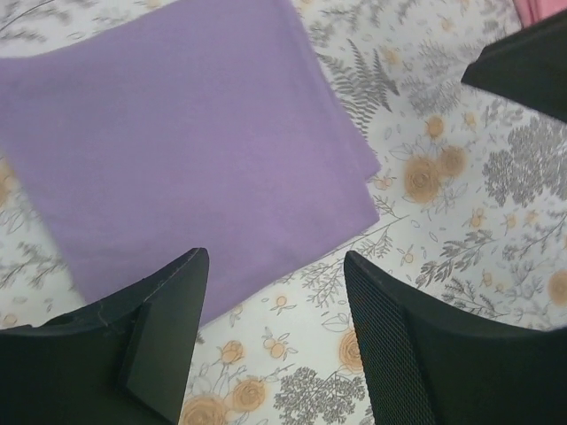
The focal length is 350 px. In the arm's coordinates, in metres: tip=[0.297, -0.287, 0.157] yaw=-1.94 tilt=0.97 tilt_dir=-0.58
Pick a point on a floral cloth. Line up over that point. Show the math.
Floral cloth: at (471, 230)
Where the gripper would land: (223, 247)
Offset right in the image ~ 0.253 m
Offset up in the image ~ 0.016 m
Image right, in the arm's axes = (cos(yaw), sin(yaw)) = (cos(-1.94), sin(-1.94)) = (-0.361, -0.933)
Image up, in the arm's axes = (-sin(yaw), cos(yaw)) = (0.933, -0.361)
Move = offset right * image right + offset up * image up = 0.253 * (-0.361, -0.933) + 0.016 * (0.933, -0.361) = (-0.076, -0.242) m
New position = tip + move = (0.297, -0.287) + (-0.076, -0.242) = (0.221, -0.529) m
Distance to move = sqrt((-0.076)**2 + (-0.242)**2) = 0.254 m
Lined up before the move (within 0.02 m)? 0.254 >= 0.02, so no
